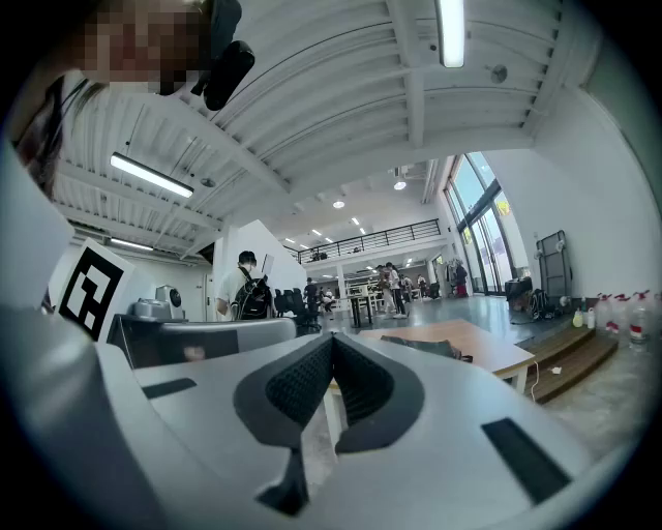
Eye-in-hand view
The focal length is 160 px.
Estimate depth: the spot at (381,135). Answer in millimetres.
1607 mm or so.
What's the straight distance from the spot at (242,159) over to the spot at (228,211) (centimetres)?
161.7 cm or so.
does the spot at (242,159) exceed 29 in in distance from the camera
Yes.
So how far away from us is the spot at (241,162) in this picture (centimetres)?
Close to 158.0 cm.
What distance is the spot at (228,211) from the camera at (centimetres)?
About 276.6 cm from the camera.
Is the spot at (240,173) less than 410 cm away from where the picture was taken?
Yes.
